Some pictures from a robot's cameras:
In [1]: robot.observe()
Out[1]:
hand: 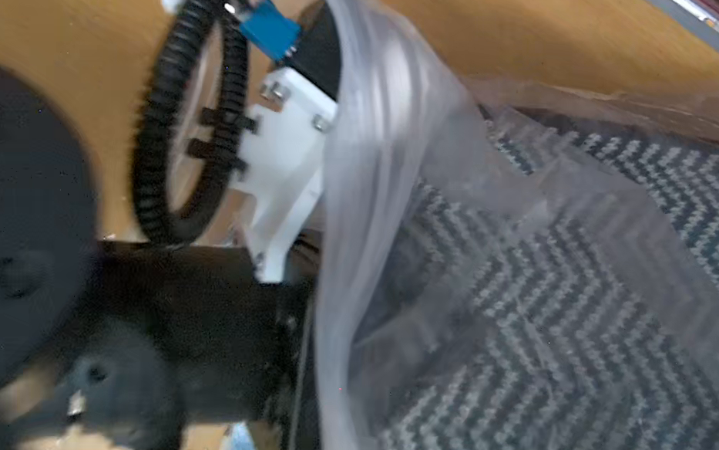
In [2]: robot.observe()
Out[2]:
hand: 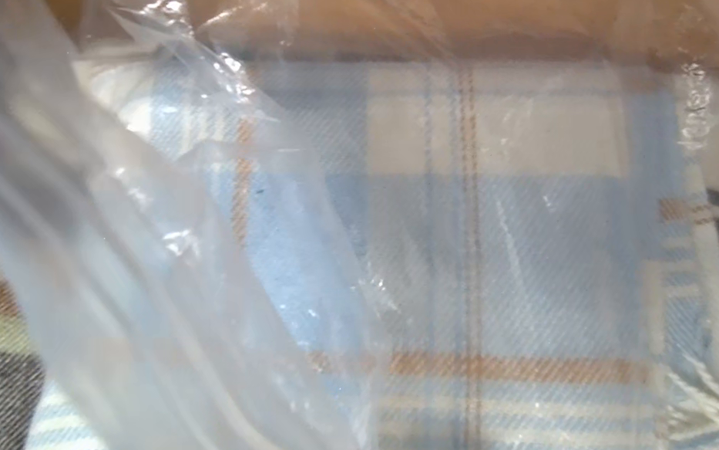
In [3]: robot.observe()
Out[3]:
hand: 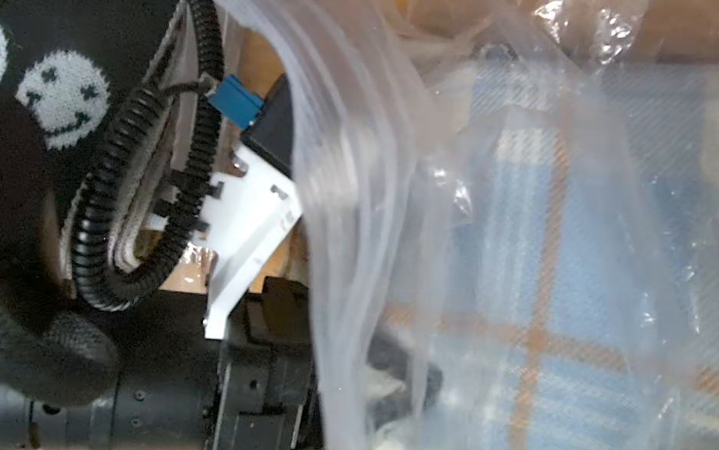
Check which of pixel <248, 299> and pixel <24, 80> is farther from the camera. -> pixel <24, 80>
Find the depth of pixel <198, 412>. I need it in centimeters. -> 18.4 cm
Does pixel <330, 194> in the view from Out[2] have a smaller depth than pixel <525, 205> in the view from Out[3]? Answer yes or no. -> yes
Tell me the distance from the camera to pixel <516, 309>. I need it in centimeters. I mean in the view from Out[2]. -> 20.5 cm
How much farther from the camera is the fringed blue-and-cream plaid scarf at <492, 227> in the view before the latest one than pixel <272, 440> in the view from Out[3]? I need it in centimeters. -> 3.6 cm
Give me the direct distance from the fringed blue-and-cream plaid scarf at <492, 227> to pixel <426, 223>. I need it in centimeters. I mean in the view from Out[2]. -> 3.7 cm
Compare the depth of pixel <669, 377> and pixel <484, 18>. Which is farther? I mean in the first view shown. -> pixel <484, 18>
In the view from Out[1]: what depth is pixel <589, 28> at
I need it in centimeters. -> 45.6 cm
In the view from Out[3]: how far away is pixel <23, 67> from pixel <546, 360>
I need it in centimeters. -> 36.2 cm
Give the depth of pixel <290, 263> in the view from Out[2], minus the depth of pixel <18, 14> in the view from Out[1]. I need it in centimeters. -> -19.5 cm
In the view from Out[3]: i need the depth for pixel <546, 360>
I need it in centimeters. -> 20.9 cm
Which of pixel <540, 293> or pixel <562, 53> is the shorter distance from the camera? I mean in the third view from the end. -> pixel <540, 293>
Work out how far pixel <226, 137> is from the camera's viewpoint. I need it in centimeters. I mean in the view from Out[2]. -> 18.5 cm
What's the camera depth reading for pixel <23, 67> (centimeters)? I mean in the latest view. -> 34.2 cm
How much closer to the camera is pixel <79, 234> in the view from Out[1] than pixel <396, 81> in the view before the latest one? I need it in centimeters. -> 12.1 cm
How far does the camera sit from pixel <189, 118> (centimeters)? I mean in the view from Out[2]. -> 18.6 cm
